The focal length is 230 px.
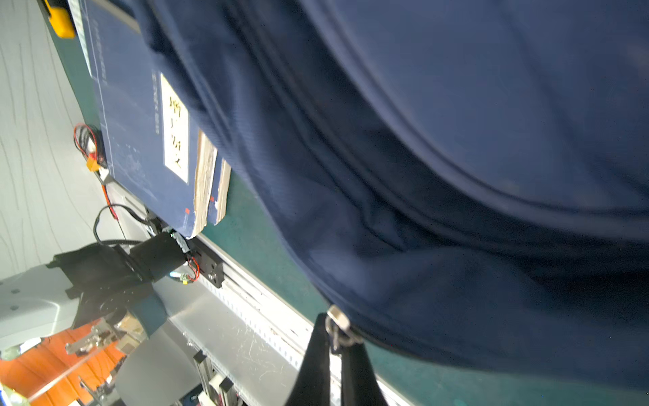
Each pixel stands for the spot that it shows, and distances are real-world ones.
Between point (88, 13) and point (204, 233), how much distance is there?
10.37 inches

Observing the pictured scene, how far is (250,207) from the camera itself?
0.868 ft

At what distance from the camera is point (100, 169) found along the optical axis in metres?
0.45

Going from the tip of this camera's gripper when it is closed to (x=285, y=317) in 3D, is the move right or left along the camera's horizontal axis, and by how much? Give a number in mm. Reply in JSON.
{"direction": "left", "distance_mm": 67}

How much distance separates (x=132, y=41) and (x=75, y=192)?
544mm

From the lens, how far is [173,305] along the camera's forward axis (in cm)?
65.8

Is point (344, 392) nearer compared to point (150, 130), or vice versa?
point (344, 392)

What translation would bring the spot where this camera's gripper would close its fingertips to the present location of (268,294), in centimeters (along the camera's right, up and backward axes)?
(-9.2, -8.0, -23.0)

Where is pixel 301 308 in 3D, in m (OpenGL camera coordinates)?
(-0.042, -0.135, -0.293)

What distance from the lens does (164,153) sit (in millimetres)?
225

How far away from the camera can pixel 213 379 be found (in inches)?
28.12

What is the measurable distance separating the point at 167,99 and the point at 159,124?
0.03 metres

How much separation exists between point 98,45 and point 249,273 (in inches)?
10.81

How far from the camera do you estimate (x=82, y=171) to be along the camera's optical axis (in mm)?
496

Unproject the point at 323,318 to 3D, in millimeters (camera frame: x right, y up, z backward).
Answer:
(-4, -44, -87)

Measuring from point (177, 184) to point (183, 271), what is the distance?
264 millimetres

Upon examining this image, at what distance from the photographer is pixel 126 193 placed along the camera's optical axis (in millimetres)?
472

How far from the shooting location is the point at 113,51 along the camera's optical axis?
18.5cm

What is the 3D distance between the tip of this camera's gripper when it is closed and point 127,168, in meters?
0.30

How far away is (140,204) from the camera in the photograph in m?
0.46

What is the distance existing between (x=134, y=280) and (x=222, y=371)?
0.50m

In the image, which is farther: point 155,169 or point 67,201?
point 67,201

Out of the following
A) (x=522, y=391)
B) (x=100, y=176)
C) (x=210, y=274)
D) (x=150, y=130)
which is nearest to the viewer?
(x=522, y=391)

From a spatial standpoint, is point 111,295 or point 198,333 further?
point 198,333

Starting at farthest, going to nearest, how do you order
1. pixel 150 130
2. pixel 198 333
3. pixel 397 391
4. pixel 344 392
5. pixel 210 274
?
pixel 198 333
pixel 210 274
pixel 397 391
pixel 150 130
pixel 344 392

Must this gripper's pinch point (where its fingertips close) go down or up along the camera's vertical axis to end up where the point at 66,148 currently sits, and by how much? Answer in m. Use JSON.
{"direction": "up", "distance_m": 0.142}

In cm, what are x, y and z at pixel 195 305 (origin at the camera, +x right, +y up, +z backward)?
(-32.9, -24.2, -53.8)
